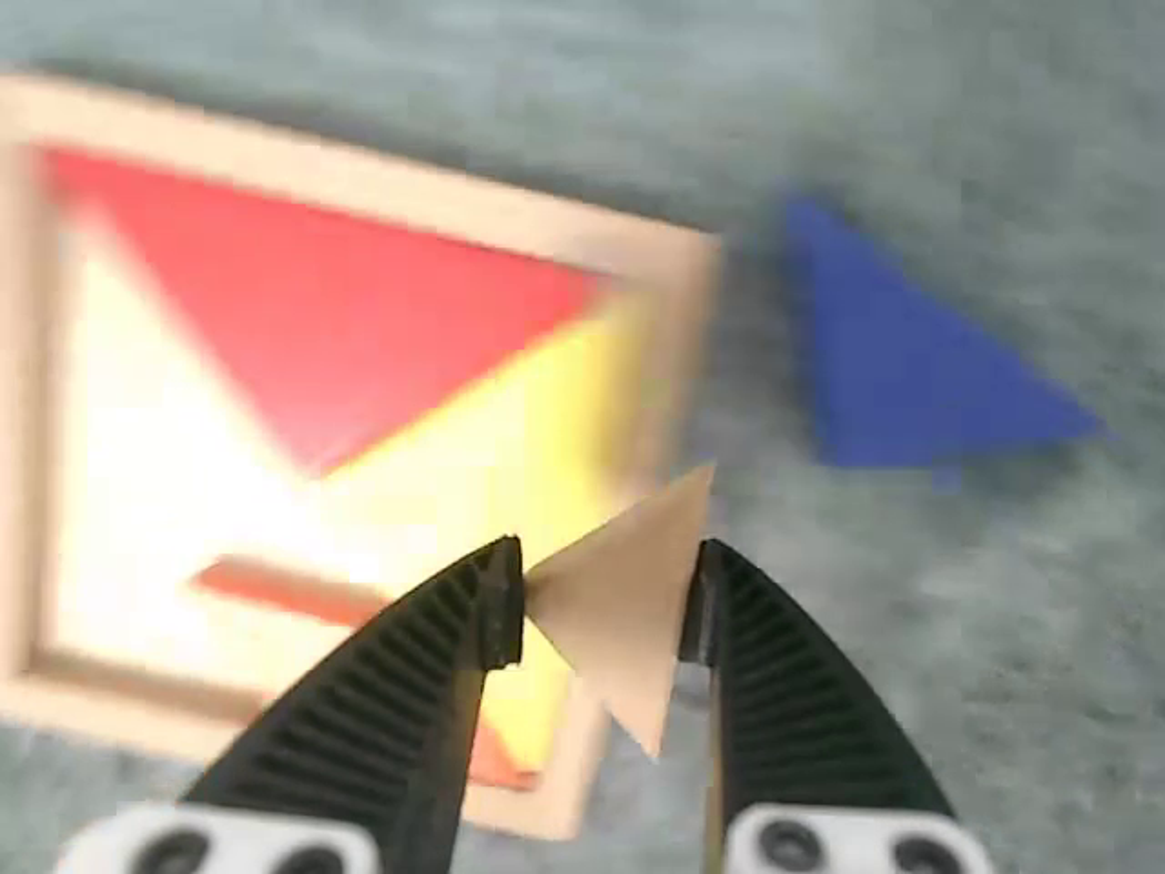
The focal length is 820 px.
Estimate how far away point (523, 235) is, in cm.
13.7
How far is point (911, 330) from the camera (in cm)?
13.9
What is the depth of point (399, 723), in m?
0.088
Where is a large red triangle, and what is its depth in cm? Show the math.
Pixel: (350, 323)
Endpoints: (272, 430), (324, 210)
Size in the image = sqrt((324 - 272)^2 + (430 - 210)^2) = 226 px
Actual size: about 4.0 cm
Distance = focal length * actual size / size in the image = 820 * 4.0 / 226 = 14.5 cm
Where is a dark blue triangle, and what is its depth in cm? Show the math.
Pixel: (912, 386)
Endpoints: (831, 463), (948, 310)
Size in the image = sqrt((948 - 831)^2 + (463 - 310)^2) = 193 px
Actual size: about 3.2 cm
Distance = focal length * actual size / size in the image = 820 * 3.2 / 193 = 13.6 cm
